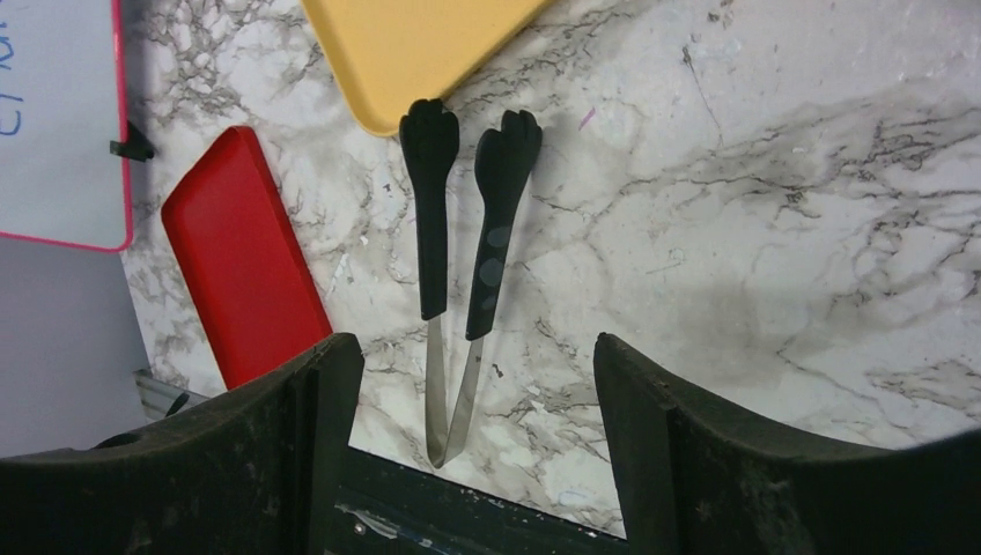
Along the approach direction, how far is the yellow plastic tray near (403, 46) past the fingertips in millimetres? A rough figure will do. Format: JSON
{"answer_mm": 208}
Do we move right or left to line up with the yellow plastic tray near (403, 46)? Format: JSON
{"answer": "left"}
